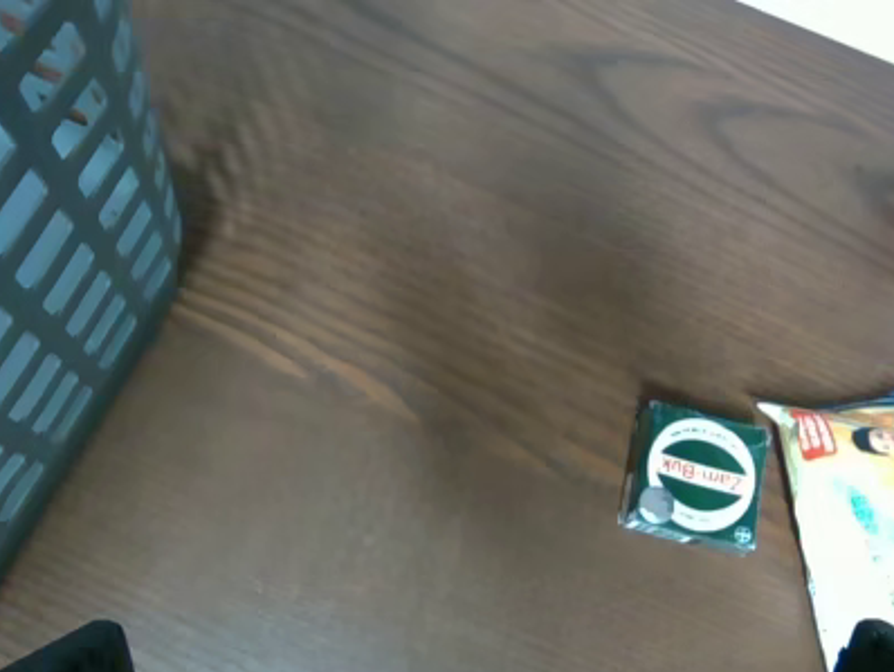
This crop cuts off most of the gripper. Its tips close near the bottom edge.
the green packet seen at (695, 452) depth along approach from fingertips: 24 centimetres
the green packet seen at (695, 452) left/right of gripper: right
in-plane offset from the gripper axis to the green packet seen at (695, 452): right by 11 centimetres, down by 11 centimetres
